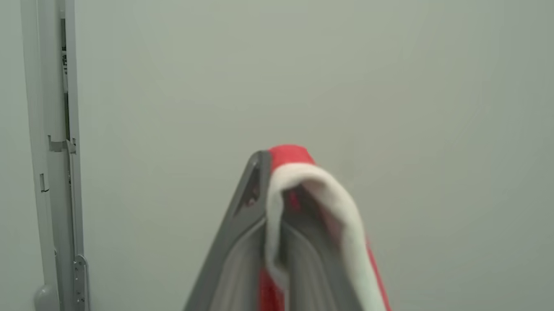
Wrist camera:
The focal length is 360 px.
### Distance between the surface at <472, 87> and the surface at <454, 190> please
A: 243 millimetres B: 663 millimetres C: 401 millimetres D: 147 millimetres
D

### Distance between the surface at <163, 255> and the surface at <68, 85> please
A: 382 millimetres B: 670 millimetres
A

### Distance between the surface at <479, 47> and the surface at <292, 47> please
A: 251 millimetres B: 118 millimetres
A

